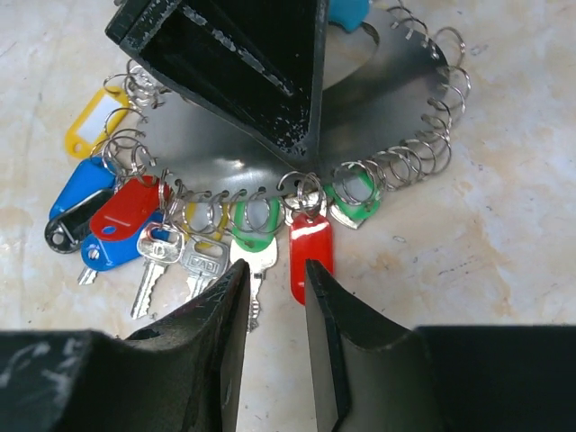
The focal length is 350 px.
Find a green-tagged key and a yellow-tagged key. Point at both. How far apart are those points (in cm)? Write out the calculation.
Green-tagged key: pixel (253, 233), depth ≈ 18.8 cm
Yellow-tagged key: pixel (85, 134), depth ≈ 20.7 cm
Gap in the image plane ≈ 11.7 cm
Depth gap = 20.7 − 18.8 = 1.9 cm
Total distance = √(gap in the image plane² + depth gap²) = √(11.7² + 1.9²) = 11.9 cm
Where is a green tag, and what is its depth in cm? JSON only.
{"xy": [358, 186], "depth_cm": 18.9}
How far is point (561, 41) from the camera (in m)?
0.192
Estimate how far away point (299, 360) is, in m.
0.178
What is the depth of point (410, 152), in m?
0.190
